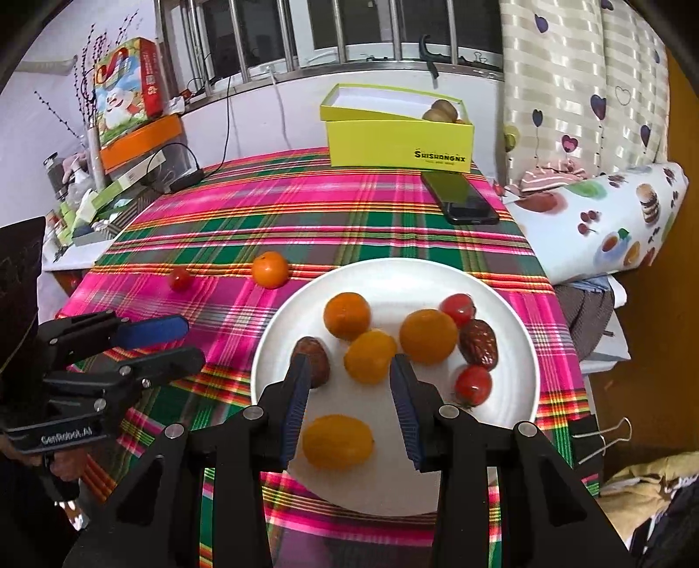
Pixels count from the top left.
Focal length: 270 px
Which object lies further away from the lens, the spot at pixel (311, 189) or the black phone at (459, 199)? Reply in plain English.
Of the pair the spot at pixel (311, 189) and the black phone at (459, 199), the one farther out is the spot at pixel (311, 189).
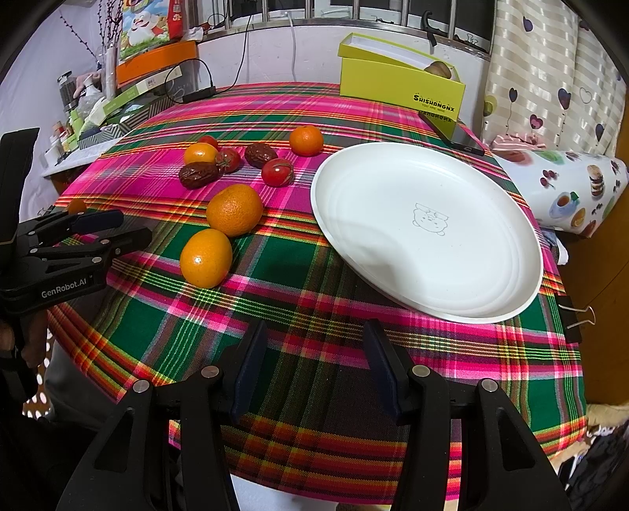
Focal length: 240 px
Which object lies further away from the lens, the spot at pixel (499, 270) or the spot at pixel (358, 456)? Reply in plain English.
Of the pair the spot at pixel (499, 270) and the spot at pixel (358, 456), the one farther out is the spot at pixel (499, 270).
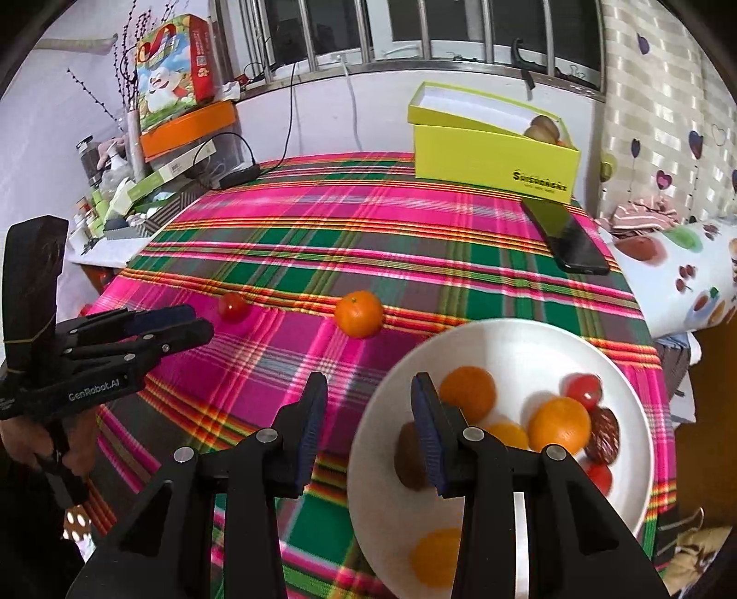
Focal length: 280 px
Which object lies further away from the lens, the white plate at (516, 336) or the brown fruit at (409, 454)? Reply in plain English.
Of the pair the white plate at (516, 336) and the brown fruit at (409, 454), the one farther out is the white plate.
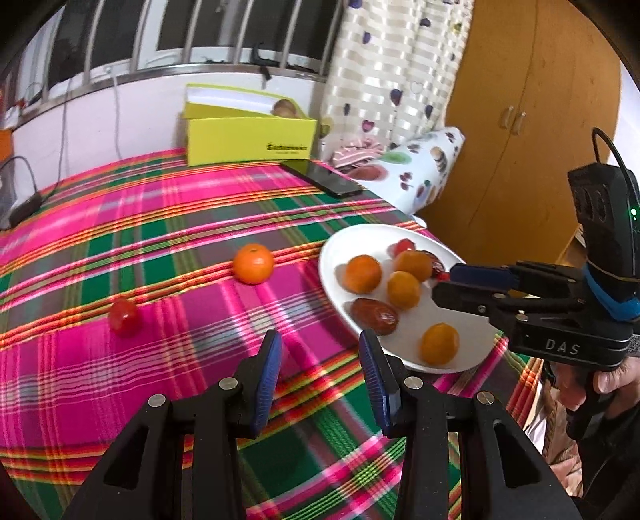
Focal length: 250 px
Which object lies further away from the lens, the white plate at (340, 244) or the spot at pixel (370, 379)? Reply in plain English.
Of the pair the white plate at (340, 244) and the spot at pixel (370, 379), the one farther out is the white plate at (340, 244).
